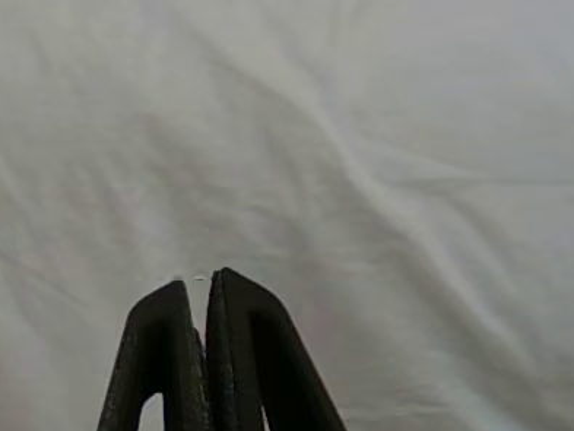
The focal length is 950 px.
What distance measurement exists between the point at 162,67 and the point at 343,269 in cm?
14.9

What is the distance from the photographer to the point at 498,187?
549 millimetres

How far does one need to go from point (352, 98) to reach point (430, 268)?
10.1 centimetres

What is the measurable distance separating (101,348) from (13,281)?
64 millimetres

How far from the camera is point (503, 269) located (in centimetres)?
54.9

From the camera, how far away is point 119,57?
54.0 centimetres

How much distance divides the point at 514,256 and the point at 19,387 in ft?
0.943

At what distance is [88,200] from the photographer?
535 millimetres

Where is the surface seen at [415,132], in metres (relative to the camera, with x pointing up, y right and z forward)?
(0.043, 0.066, 0.547)

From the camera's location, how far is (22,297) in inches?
21.16

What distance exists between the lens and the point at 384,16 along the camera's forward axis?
57.3 centimetres

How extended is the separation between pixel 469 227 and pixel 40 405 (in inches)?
10.31

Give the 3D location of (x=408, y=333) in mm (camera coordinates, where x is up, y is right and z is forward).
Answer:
(-67, 66, 553)

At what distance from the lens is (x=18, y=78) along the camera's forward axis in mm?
535

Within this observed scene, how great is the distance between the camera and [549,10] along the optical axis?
0.586 metres

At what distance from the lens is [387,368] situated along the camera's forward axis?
1.836ft

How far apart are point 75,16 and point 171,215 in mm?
126

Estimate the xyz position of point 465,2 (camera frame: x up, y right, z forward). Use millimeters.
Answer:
(117, 96, 585)
